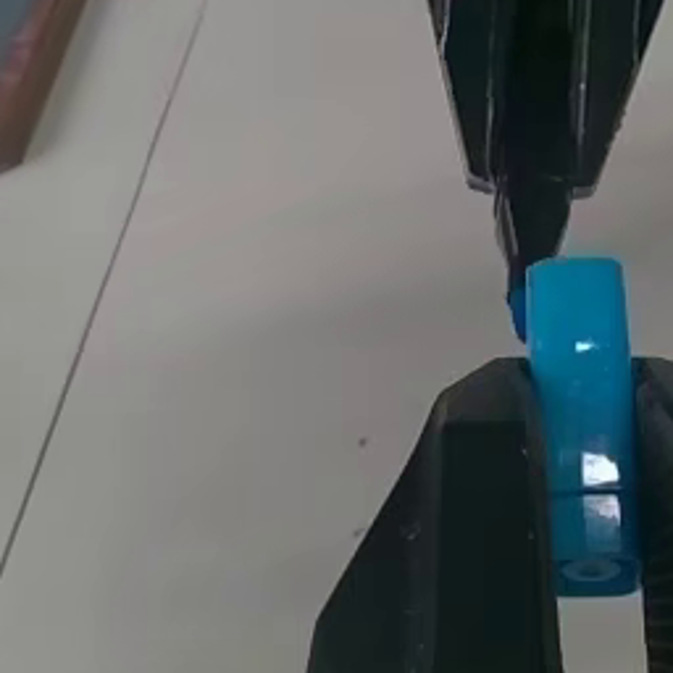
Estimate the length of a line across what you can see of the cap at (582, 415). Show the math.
Physical size ≈ 3.1 cm
Endpoints: (573, 259), (594, 595)
Size in the image = sqrt((594 - 573)^2 + (595 - 259)^2) = 337 px
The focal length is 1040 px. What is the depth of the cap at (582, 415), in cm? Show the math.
Distance from the camera = focal length * physical size / size in the image = 1040 * 3.1 / 337 = 9.6 cm
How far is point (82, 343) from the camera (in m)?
0.321
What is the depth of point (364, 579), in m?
0.071
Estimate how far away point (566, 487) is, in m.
0.092
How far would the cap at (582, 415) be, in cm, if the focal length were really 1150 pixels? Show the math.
Distance from the camera = focal length * physical size / size in the image = 1150 * 3.1 / 337 = 10.6 cm
